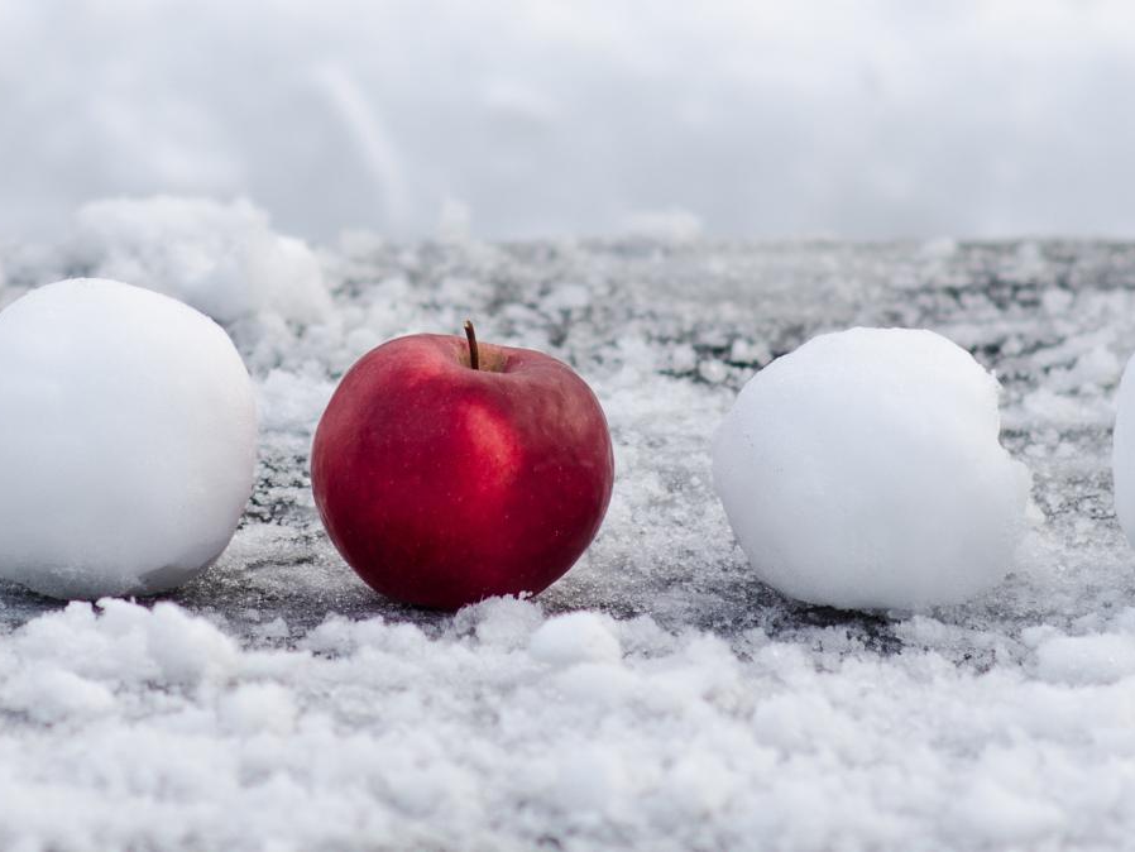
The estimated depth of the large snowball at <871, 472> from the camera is 63.5 cm.
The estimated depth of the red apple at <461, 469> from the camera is 64.0 cm.
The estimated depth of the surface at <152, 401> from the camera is 64.4 cm.
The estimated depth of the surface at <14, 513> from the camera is 63.8 cm.
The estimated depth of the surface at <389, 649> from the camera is 61.7 cm.
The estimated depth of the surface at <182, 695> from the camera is 58.1 cm.
